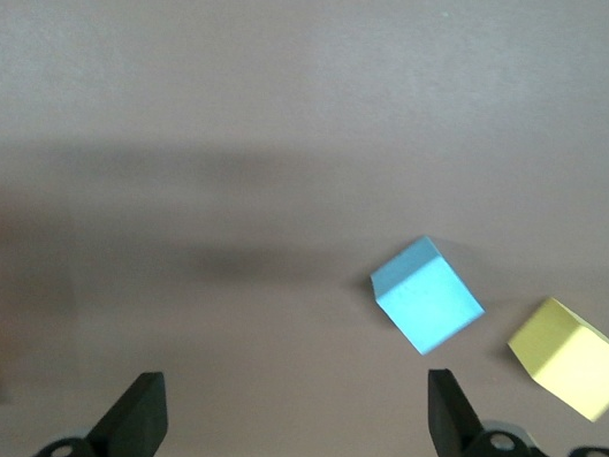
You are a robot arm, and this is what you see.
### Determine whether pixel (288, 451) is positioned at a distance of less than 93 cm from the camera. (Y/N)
Y

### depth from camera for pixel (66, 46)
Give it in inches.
14.5 in

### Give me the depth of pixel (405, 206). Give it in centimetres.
37.8 cm

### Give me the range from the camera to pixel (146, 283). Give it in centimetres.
41.8 cm

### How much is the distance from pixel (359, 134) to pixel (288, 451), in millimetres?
321 mm

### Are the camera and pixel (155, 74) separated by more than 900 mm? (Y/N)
N

